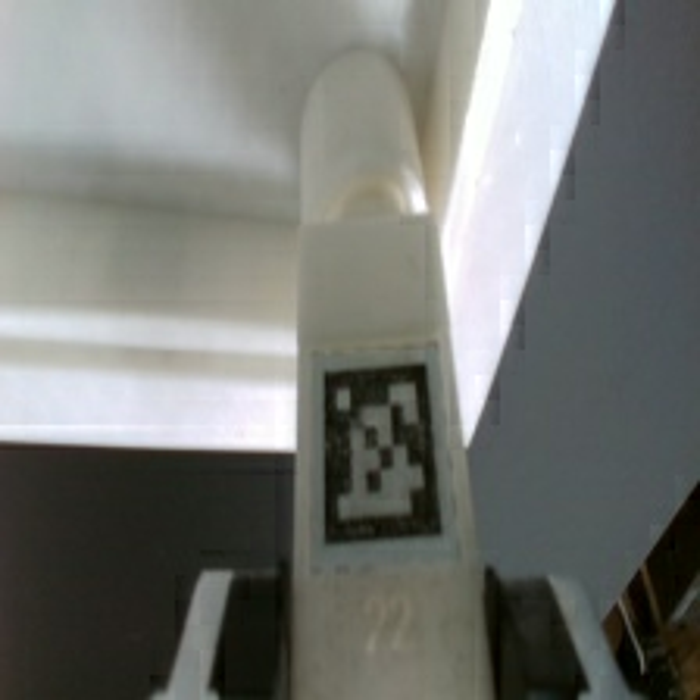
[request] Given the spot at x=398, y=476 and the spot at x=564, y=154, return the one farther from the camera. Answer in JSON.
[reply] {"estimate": "spot at x=564, y=154"}
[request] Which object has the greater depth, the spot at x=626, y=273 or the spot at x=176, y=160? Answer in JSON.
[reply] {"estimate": "spot at x=626, y=273"}
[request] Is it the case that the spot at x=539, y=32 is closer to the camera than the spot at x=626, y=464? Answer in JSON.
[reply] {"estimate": true}
